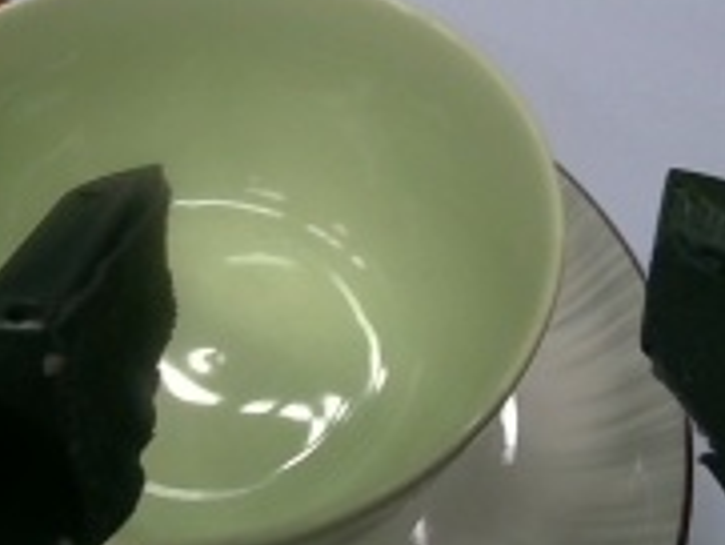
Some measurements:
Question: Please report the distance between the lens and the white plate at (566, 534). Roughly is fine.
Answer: approx. 18 cm

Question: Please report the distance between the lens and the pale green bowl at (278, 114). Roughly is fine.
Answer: approx. 19 cm

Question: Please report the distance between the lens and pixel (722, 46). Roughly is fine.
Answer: approx. 29 cm

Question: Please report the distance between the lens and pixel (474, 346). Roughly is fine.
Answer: approx. 17 cm

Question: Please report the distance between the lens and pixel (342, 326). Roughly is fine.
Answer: approx. 20 cm

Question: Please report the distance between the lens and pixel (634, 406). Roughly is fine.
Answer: approx. 18 cm

